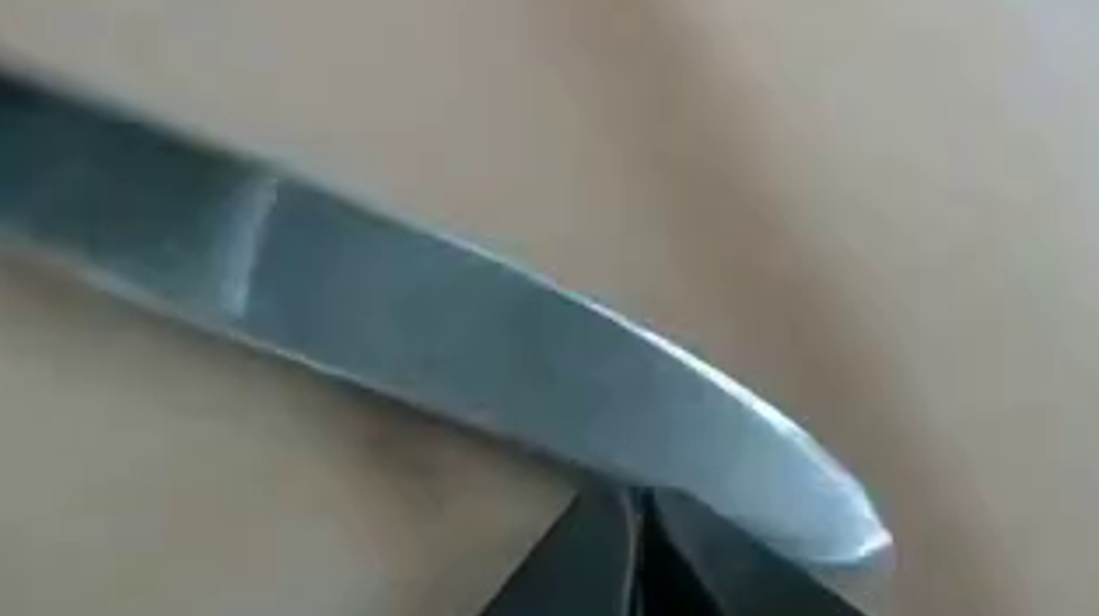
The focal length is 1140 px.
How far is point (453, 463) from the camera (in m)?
0.114
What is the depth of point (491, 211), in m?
0.121
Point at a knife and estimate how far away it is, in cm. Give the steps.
Location: (180, 222)
Opposite edges: (131, 299), (196, 133)
Size in the image = √((196 - 131)² + (299 - 133)²) = 178 px
Real size ≈ 1.8 cm
Distance from the camera = focal length · real size / size in the image = 1140 · 1.8 / 178 = 11.5 cm
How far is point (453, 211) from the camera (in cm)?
12.1
